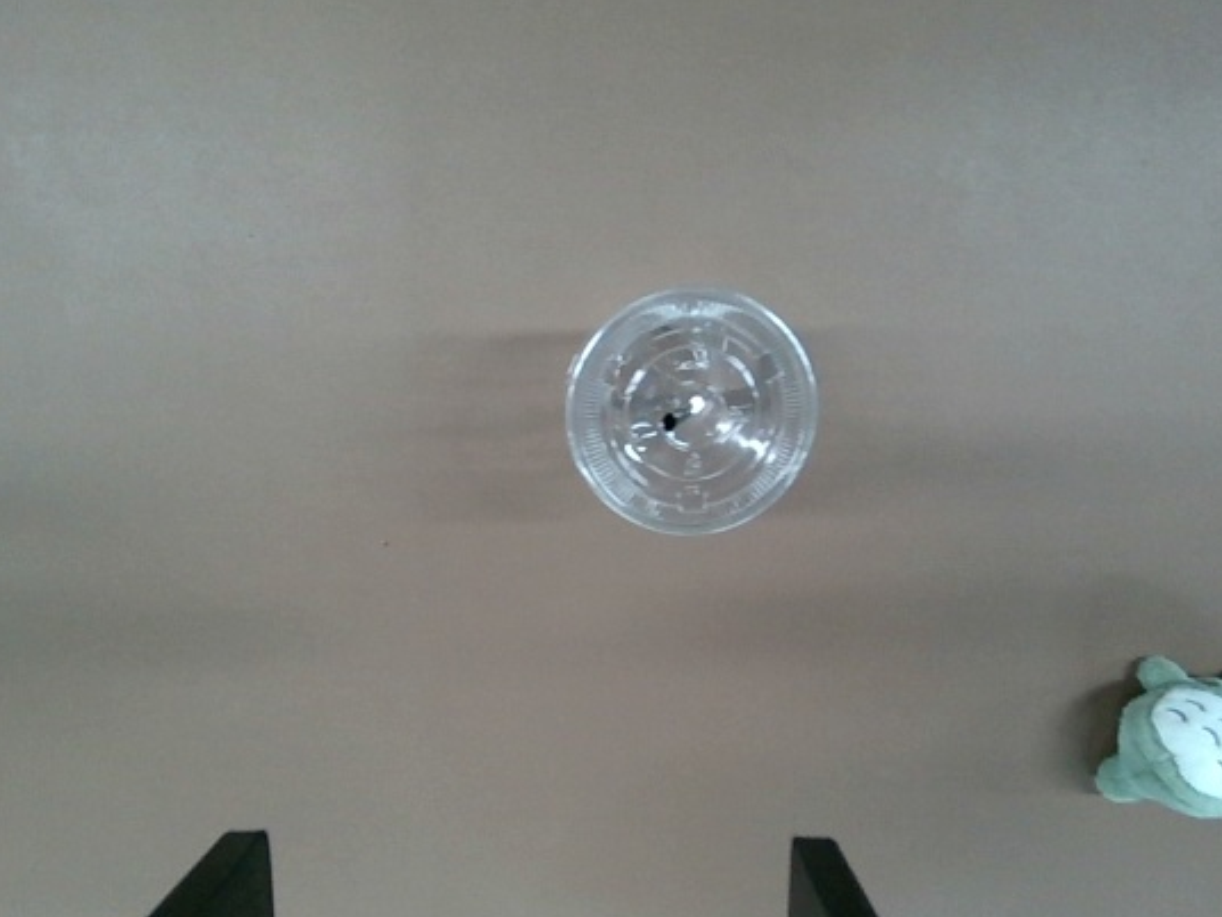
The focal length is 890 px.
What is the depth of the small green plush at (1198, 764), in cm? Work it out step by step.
Physical span ≈ 8.1 cm
Edge pixels: (1191, 816), (1211, 678)
Span in pixels = sqrt((1211 - 1191)^2 + (816 - 678)^2) = 139 px
Distance = focal length * physical span / span in pixels = 890 * 8.1 / 139 = 51.9 cm
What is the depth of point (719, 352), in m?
0.345
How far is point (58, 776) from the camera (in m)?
0.543
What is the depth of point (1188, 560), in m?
0.526
